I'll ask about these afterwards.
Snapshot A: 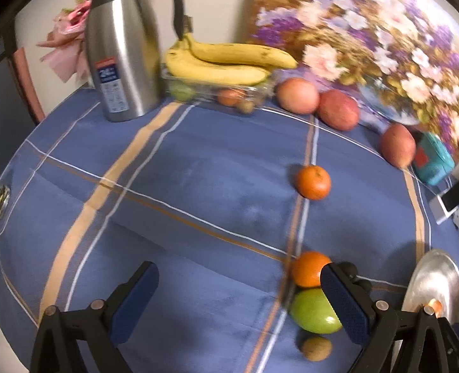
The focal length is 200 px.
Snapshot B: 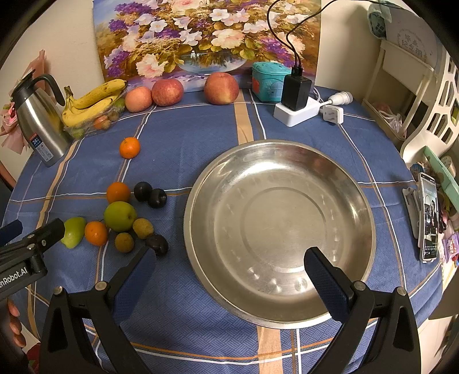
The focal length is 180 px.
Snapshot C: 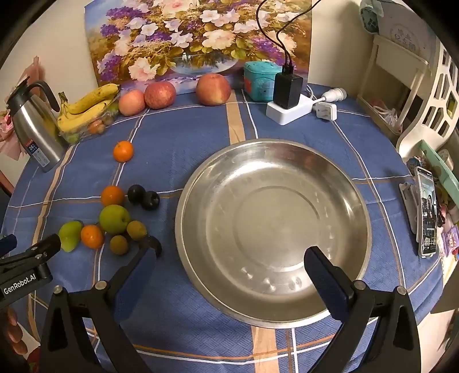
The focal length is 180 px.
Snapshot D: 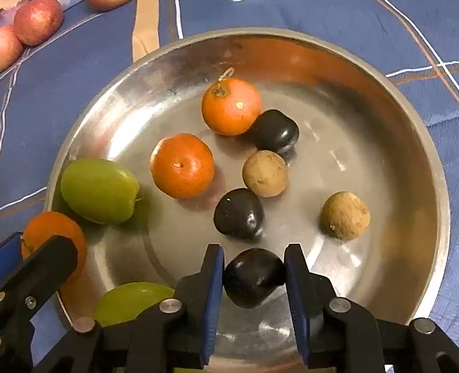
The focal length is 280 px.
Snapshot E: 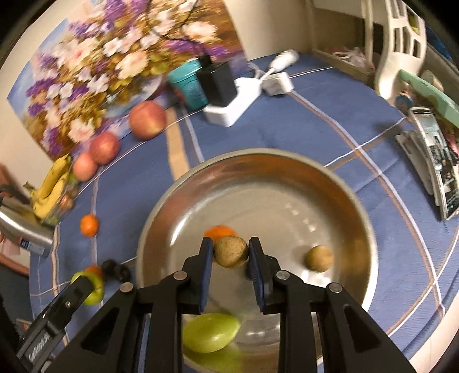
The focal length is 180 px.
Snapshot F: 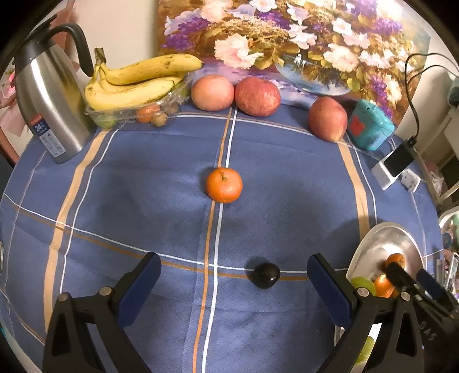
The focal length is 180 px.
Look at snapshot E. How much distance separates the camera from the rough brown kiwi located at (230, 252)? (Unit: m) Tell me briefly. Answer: Maybe 0.113 metres.
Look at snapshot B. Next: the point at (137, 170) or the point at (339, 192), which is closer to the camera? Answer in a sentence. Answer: The point at (339, 192) is closer to the camera.
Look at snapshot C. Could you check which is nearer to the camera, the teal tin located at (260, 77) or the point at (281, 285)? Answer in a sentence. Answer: The point at (281, 285) is closer to the camera.
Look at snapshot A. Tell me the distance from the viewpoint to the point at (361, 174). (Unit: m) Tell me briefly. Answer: Somewhere near 0.235 metres.
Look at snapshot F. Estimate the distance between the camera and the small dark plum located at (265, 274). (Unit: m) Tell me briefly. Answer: 0.149 metres from the camera.
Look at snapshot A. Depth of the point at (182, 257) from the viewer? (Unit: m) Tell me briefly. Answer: Somewhere near 0.165 metres.
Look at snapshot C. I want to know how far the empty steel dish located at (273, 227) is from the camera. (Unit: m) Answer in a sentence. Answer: I'd estimate 0.204 metres.
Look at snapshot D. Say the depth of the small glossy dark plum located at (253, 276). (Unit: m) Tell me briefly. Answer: Depth: 0.104 metres.
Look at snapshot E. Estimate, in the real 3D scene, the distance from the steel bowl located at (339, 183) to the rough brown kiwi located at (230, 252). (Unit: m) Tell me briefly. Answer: 0.116 metres
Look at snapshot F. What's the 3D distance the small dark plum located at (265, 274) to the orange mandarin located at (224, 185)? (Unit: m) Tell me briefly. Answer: Approximately 0.096 metres.
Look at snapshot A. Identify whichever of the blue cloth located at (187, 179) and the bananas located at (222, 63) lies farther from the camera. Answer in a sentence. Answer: The bananas, it's more distant.
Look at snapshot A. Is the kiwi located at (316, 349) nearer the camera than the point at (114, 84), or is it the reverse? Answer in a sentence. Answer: It looks like the kiwi located at (316, 349) is nearer.
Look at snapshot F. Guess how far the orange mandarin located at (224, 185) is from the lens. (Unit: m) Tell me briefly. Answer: Roughly 0.178 metres from the viewpoint.
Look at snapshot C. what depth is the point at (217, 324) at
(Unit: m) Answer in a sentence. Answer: The camera is 0.145 metres from the point at (217, 324).
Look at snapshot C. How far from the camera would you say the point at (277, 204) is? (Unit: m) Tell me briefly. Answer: About 0.219 metres.
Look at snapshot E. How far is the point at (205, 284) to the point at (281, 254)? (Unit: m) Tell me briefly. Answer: Around 0.101 metres.
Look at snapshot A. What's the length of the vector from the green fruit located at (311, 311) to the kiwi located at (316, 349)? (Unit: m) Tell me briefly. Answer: approx 0.039 metres
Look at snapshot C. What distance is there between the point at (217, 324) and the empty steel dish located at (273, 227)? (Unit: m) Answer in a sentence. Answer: I'd say 0.129 metres.
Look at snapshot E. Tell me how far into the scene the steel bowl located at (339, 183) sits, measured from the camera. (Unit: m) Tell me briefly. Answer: Depth: 0.140 metres.
